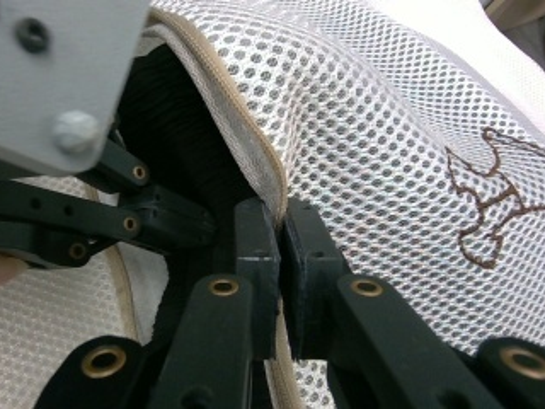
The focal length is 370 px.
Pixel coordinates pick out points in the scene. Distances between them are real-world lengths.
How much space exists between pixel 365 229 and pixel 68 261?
0.112 meters

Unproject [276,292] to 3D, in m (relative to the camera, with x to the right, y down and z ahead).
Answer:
(0.001, 0.018, 0.078)

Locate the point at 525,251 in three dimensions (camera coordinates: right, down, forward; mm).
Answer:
(119, 22, 185)

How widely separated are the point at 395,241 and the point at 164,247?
97mm

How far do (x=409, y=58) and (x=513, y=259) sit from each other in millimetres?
128

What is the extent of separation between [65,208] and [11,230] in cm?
2.0

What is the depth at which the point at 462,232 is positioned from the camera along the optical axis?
17.0cm

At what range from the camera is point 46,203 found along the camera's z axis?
107mm

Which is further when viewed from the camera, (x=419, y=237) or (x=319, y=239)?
(x=419, y=237)

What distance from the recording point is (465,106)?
0.721 ft

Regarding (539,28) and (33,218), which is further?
(539,28)

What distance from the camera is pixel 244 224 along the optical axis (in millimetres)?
91

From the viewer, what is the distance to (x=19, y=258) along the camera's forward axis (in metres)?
0.101

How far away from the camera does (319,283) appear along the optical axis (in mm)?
77

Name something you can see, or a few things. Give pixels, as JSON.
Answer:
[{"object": "brown stitched emblem", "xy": [515, 200]}]

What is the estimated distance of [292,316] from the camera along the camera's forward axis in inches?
3.21

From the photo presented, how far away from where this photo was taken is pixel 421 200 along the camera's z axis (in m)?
0.157

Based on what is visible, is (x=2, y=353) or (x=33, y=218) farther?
(x=2, y=353)
